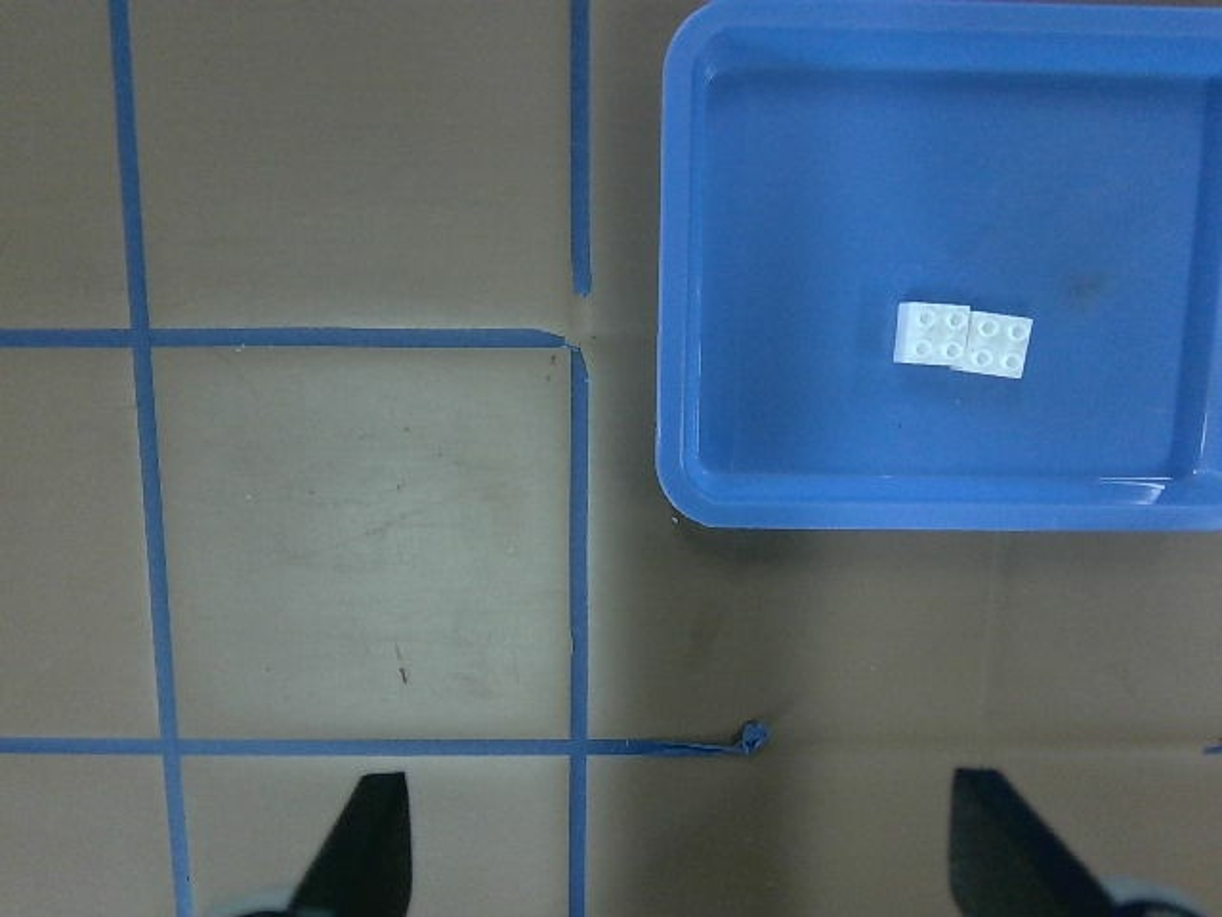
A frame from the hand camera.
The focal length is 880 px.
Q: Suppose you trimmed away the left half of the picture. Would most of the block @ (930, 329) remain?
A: Yes.
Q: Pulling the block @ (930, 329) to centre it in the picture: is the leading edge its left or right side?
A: Left.
